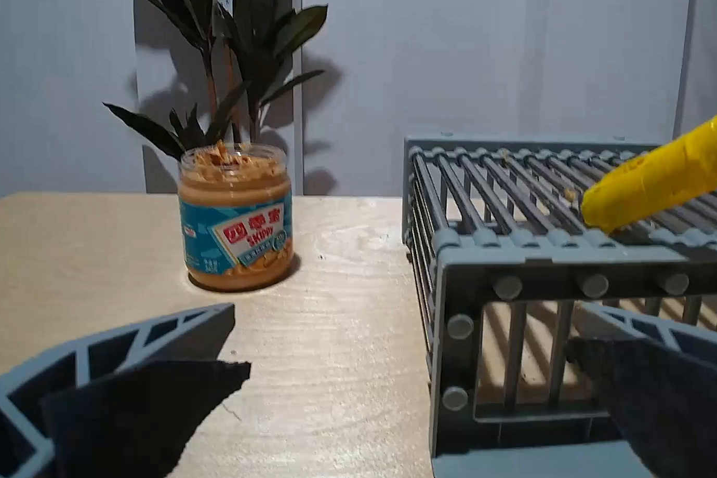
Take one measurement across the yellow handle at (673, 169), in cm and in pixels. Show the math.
Actual size ≈ 2.3 cm
Edge pixels: (662, 146), (689, 199)
Size in the image = √((689 − 662)² + (199 − 146)²) = 59 px
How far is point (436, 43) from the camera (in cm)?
176.0
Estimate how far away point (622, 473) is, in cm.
18.9
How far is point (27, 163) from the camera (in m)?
1.726
